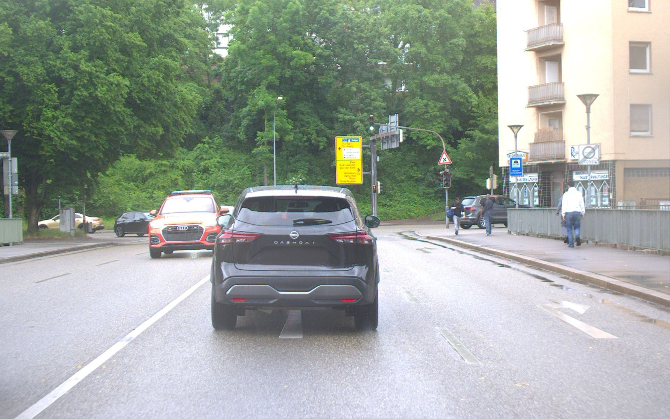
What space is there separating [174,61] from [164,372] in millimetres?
46411

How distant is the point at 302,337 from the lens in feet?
40.7

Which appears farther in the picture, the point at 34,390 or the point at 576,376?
the point at 576,376

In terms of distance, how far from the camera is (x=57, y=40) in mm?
54106

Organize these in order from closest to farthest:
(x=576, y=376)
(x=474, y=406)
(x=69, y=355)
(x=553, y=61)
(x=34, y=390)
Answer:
(x=474, y=406) < (x=34, y=390) < (x=576, y=376) < (x=69, y=355) < (x=553, y=61)

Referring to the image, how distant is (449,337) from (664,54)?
151 feet

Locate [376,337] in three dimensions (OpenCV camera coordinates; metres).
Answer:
(0.45, 1.37, 12.51)

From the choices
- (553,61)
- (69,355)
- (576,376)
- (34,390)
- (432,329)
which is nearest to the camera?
(34,390)

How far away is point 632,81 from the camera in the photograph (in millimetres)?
54845

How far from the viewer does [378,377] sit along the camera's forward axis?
9.87m

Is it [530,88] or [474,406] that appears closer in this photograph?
[474,406]

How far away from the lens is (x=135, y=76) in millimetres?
53134

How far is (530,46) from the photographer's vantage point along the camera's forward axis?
6260cm

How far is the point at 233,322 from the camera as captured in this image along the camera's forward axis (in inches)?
479

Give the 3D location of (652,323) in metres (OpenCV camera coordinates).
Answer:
(3.71, 1.37, 13.89)

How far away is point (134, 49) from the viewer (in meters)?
56.7

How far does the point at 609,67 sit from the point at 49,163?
26648 mm

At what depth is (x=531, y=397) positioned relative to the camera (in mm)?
8802

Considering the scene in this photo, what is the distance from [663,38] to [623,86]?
123 inches

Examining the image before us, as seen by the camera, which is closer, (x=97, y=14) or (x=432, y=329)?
(x=432, y=329)

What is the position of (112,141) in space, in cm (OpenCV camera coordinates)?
(-1013, -292, 5490)

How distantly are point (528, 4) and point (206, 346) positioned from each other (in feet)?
176

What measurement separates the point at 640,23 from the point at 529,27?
28.8 ft
